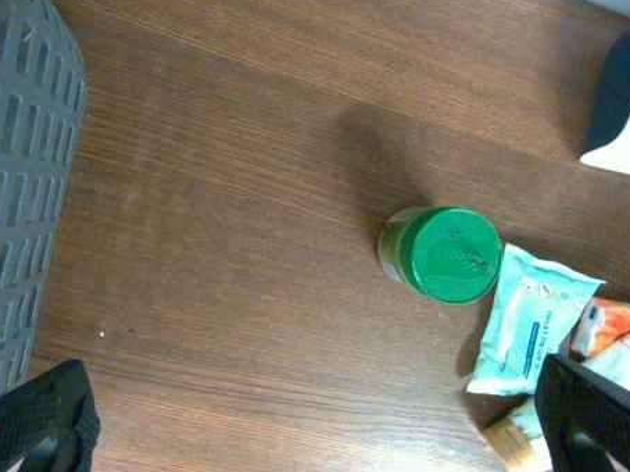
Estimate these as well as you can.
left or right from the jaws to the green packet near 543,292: right
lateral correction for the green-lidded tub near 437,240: right
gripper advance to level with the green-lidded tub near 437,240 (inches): 7.6
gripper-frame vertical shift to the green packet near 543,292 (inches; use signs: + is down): 5.7
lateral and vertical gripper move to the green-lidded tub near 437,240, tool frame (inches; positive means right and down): (3.1, 2.7)
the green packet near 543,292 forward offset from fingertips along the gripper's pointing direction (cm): 24.1
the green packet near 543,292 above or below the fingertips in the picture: above
